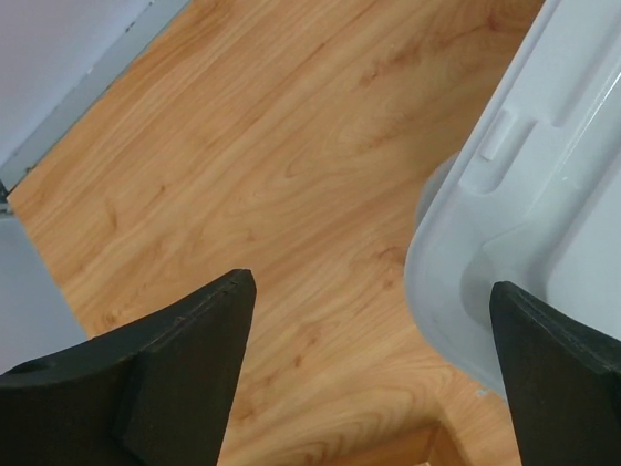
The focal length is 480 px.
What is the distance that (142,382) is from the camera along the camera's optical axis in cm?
8.4

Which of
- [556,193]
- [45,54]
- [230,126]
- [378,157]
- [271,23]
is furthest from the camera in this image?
[45,54]

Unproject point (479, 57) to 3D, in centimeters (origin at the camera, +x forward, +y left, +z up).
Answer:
(27.9, -10.3, 10.7)

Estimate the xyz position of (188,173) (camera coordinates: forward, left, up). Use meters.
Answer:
(0.384, 0.093, 0.046)

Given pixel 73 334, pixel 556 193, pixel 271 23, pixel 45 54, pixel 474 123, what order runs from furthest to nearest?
pixel 73 334, pixel 45 54, pixel 271 23, pixel 474 123, pixel 556 193

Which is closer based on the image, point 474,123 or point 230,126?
point 474,123

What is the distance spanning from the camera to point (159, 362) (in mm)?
90

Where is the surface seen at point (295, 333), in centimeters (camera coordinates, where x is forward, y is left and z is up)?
(36.3, 1.0, -7.5)

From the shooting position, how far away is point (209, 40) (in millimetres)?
360

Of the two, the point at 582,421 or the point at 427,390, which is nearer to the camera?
the point at 582,421

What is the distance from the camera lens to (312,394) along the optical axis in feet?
1.194

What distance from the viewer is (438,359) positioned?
31.7 cm

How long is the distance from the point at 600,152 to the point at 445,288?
0.201 feet

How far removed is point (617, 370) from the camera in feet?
0.238

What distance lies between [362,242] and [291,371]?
0.117m

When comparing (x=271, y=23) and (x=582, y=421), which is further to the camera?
(x=271, y=23)

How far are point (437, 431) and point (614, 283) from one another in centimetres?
20.8

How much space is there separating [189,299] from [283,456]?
1.004 feet

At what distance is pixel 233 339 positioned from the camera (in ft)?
0.437

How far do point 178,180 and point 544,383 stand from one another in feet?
1.107

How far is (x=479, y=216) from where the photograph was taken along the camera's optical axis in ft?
0.443

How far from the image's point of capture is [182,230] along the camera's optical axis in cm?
39.5

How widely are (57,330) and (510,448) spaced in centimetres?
42.3
